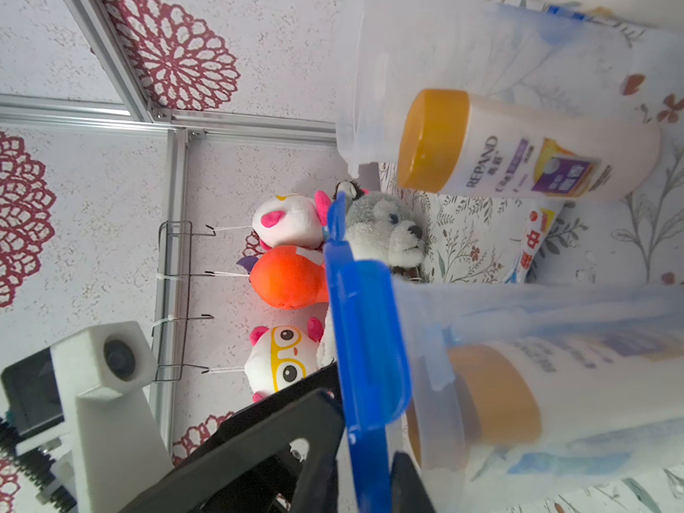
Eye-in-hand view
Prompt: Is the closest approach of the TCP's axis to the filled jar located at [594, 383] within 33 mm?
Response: No

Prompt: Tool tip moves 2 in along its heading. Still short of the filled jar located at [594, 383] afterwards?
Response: No

